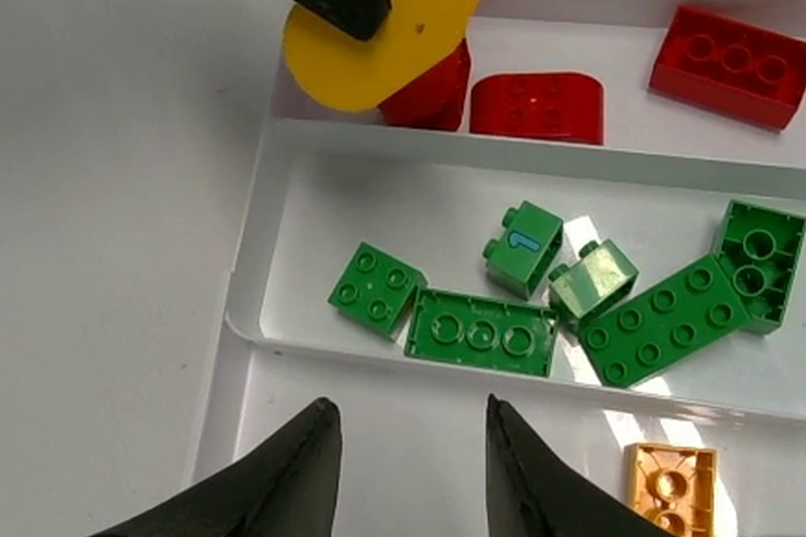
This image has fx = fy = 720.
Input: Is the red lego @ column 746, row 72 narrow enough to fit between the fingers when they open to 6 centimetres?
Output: Yes
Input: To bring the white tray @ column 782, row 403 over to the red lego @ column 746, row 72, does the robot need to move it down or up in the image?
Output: Up
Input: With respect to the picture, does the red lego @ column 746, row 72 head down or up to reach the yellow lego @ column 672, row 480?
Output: Down
